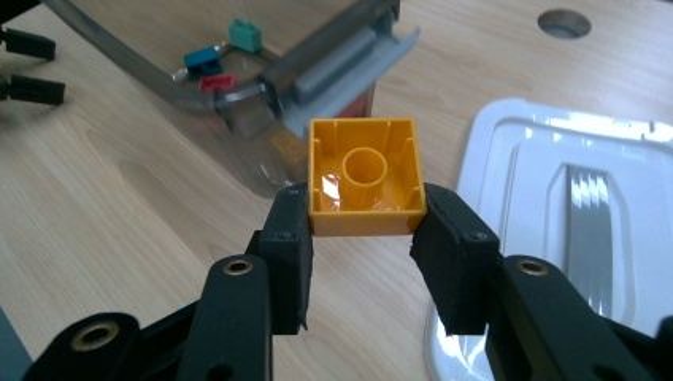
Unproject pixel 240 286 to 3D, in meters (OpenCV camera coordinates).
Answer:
(-0.018, 0.018, 0.064)

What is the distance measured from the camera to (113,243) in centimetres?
26.4

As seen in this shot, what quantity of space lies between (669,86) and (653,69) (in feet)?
0.07

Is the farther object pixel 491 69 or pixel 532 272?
pixel 491 69

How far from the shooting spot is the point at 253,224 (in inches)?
10.30

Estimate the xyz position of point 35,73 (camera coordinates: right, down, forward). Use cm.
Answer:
(-33.4, -13.0, 38.2)

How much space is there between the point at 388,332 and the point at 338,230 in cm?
14.4

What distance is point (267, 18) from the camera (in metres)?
0.35

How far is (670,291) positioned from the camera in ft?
0.69

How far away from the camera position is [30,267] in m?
0.26

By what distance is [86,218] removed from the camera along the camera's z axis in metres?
0.28

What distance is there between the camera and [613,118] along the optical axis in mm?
284

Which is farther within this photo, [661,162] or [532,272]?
[661,162]

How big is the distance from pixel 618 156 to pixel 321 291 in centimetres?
24.4

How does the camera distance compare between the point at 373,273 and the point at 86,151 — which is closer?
the point at 373,273

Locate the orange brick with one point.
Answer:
(362, 177)

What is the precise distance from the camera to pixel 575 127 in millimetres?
272

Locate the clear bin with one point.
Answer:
(334, 59)

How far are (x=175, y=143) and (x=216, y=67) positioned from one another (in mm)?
94
